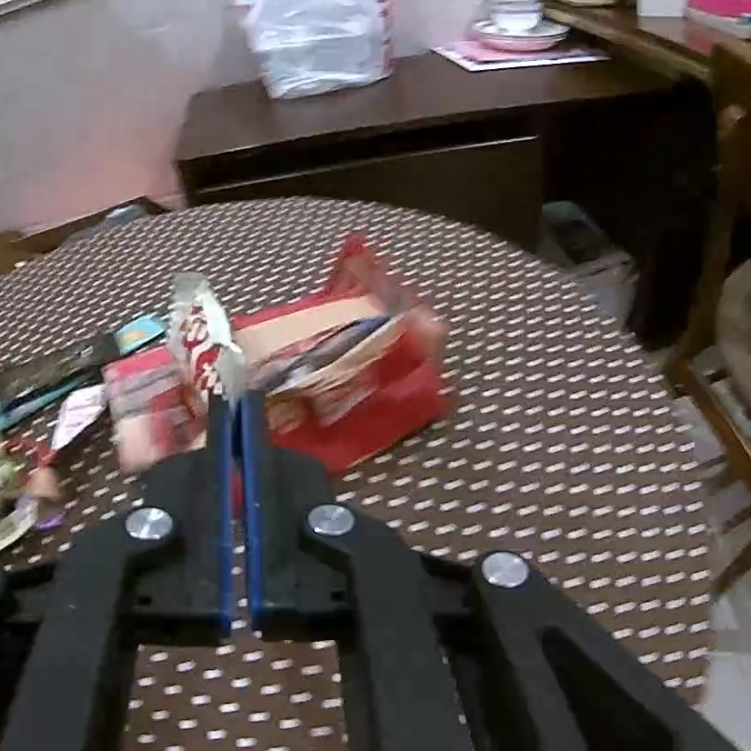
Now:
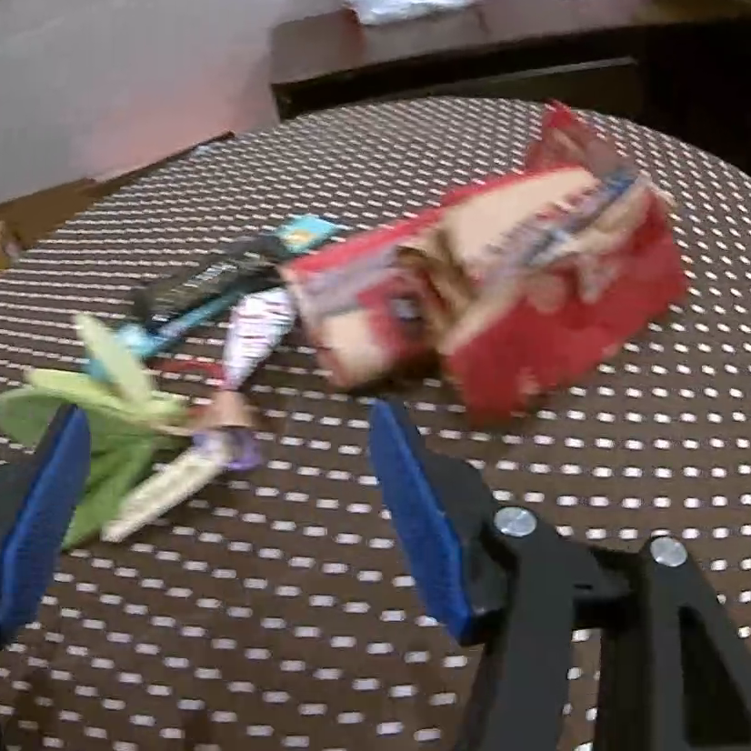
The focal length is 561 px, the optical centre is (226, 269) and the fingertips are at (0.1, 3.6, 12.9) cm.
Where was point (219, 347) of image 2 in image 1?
[51, 429]
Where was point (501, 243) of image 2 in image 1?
[250, 372]
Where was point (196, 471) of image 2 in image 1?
[14, 528]
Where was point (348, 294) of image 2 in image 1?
[148, 396]
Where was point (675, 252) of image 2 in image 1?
[445, 374]
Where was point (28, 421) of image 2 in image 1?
out of view
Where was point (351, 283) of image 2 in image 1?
[152, 387]
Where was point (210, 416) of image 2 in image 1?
[33, 486]
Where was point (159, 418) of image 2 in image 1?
out of view
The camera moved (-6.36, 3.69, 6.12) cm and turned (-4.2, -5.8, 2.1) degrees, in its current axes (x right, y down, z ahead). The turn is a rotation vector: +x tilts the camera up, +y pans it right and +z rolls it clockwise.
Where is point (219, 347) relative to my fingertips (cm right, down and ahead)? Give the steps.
In image 1: (51, 429)
Lens distortion: too large to triangulate
Depth by eye ≈ 26.8 cm
Right of the camera = (x - centre x) * depth / focal length = (219 - 226) * 26.8 / 561 = -0.3 cm
Down from the camera = (y - centre y) * depth / focal length = (347 - 269) * 26.8 / 561 = 3.7 cm
From the fingertips = (right, down, depth) - fingertips = (-0.3, 3.7, 26.8) - (0.1, 3.6, 12.9) = (-0.4, 0.1, 13.9) cm
Between the fingers? no
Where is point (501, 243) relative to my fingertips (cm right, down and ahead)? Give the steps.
In image 1: (250, 372)
Lens distortion: too large to triangulate
Depth by eye ≈ 18.4 cm
Right of the camera ≈ 9.9 cm
Down from the camera ≈ -0.9 cm
From the fingertips = (right, down, depth) - fingertips = (9.9, -0.9, 18.4) - (0.1, 3.6, 12.9) = (9.8, -4.5, 5.5) cm
Between the fingers? no
